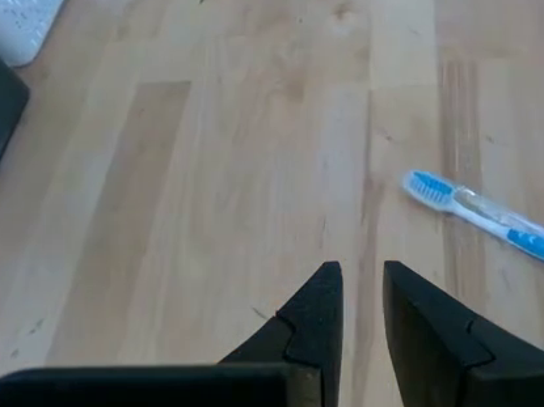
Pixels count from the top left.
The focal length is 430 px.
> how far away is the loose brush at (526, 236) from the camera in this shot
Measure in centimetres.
I'd estimate 21.8 centimetres.
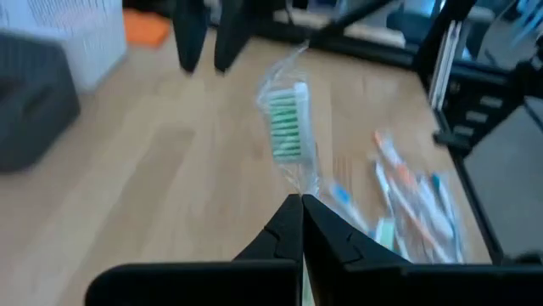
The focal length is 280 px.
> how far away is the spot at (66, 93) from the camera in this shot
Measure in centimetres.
I'd estimate 31.7 centimetres.
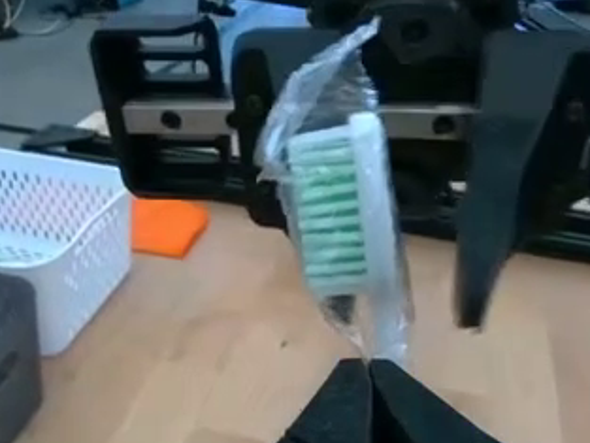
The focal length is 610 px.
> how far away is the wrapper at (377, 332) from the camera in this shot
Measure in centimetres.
I'd estimate 11.0 centimetres.
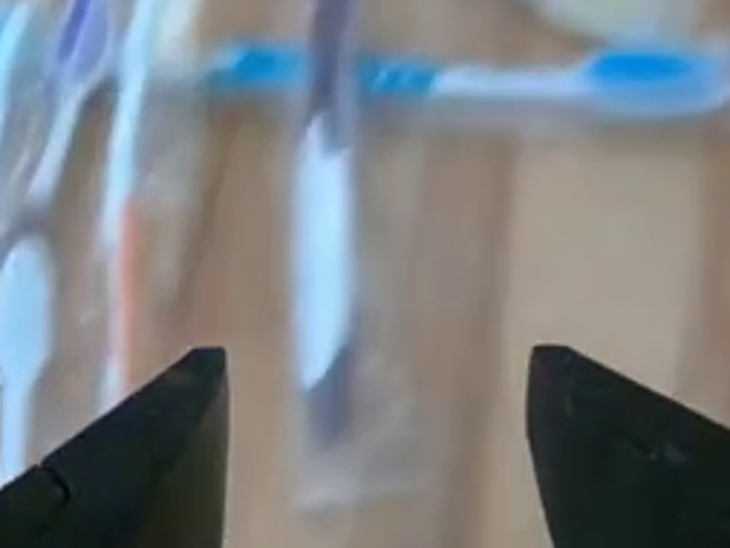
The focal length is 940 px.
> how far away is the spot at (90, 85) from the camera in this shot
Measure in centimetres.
I'd estimate 24.0 centimetres.
